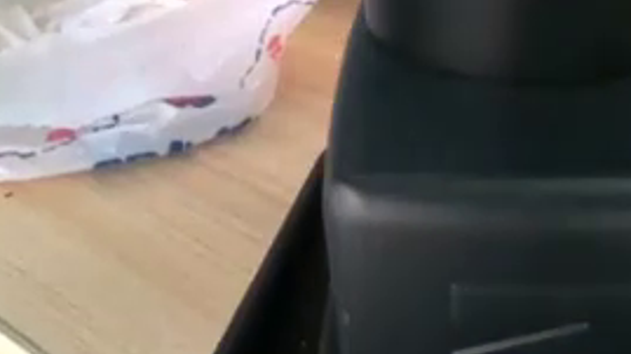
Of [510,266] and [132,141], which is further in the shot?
[132,141]

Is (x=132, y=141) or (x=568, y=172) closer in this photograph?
(x=568, y=172)

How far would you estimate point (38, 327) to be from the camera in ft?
0.986

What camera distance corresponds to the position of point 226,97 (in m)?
0.396

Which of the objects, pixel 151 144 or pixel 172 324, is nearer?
pixel 172 324

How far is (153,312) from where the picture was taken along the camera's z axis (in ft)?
0.986

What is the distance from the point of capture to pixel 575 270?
59 millimetres

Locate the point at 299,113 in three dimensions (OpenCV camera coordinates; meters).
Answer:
(-0.008, -0.035, 0.434)

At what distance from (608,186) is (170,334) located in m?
0.250

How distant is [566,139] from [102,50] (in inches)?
12.64

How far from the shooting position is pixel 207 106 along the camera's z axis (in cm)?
38.7

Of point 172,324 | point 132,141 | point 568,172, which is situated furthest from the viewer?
point 132,141

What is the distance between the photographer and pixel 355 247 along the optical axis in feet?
0.203

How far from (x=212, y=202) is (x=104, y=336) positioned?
0.277 ft

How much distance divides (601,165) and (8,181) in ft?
1.206

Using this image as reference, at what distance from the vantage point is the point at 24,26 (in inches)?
21.11

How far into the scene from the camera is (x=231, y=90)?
39.7cm

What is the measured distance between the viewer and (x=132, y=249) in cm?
33.4

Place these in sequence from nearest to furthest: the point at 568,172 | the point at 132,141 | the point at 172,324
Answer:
the point at 568,172 < the point at 172,324 < the point at 132,141

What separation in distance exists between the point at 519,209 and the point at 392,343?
1.7cm

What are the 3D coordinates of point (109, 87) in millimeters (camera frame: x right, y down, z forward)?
(-88, -38, 353)

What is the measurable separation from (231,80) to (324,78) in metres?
0.099

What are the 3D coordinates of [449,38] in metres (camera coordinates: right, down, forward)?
(0.012, -0.013, 0.070)
